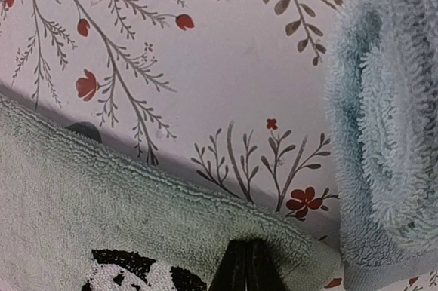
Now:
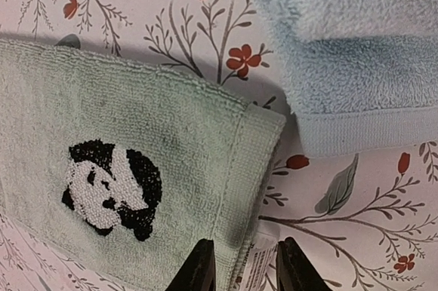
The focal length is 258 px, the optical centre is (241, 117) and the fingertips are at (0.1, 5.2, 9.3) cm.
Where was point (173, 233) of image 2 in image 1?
out of view
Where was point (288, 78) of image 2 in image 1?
[349, 232]
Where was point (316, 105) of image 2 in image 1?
[370, 261]
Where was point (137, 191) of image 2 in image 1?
out of view
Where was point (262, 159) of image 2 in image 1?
out of view
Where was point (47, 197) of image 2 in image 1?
[60, 284]
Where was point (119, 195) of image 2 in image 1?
out of view
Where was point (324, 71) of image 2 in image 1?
[386, 237]
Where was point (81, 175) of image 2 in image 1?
[106, 275]
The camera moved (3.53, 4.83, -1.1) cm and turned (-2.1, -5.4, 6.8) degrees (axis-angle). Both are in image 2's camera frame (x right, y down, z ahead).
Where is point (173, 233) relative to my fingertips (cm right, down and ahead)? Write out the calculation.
Match in image 1: out of view, so can't triangulate
Estimated depth ≈ 11.0 cm
Right of the camera ≈ -3.2 cm
Down from the camera ≈ 5.5 cm
Offset = (right, down, depth) − fingertips = (-3.2, 5.5, 11.0) − (0.1, 5.2, 9.3) = (-3.3, 0.3, 1.7) cm
Would closing now pinch that exact spot? maybe
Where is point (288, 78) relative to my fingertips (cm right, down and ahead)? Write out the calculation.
Match in image 1: (349, 232)
Lens distortion: too large to triangulate
Estimated depth ≈ 8.8 cm
Right of the camera = (x − centre x) × depth ÷ focal length = (288 − 241) × 8.8 ÷ 258 = 1.6 cm
Down from the camera = (y − centre y) × depth ÷ focal length = (78 − 117) × 8.8 ÷ 258 = -1.3 cm
Offset = (right, down, depth) − fingertips = (1.6, -1.3, 8.8) − (0.1, 5.2, 9.3) = (1.5, -6.5, -0.5) cm
Would closing now pinch that exact spot? no
